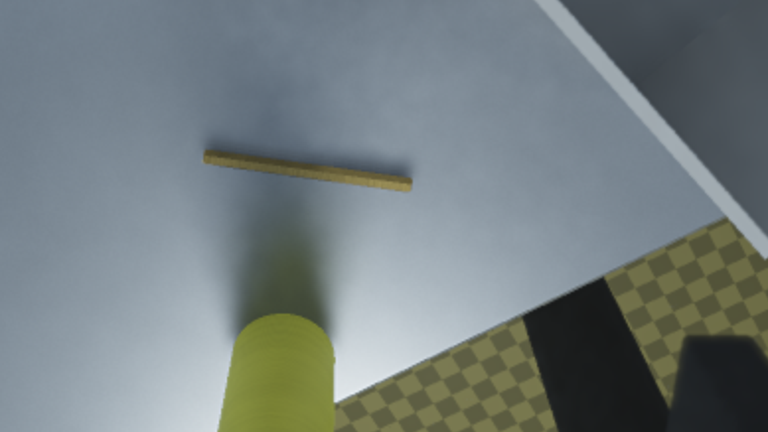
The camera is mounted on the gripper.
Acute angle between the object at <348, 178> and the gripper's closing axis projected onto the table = 7 degrees
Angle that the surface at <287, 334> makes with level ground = 90 degrees
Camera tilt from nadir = 25 degrees
